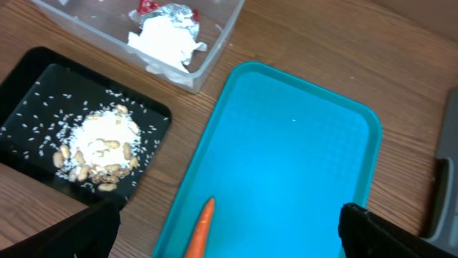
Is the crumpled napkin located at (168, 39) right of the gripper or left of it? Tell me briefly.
The crumpled napkin located at (168, 39)? left.
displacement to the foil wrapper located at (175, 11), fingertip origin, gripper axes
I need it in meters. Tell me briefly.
Roughly 0.094 m left, 0.080 m up and 0.380 m forward.
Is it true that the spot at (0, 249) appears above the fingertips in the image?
No.
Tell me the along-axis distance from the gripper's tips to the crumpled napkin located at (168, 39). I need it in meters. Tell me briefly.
Something like 0.365 m.
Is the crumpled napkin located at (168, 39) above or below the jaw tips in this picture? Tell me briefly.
In the picture, the crumpled napkin located at (168, 39) is above the jaw tips.
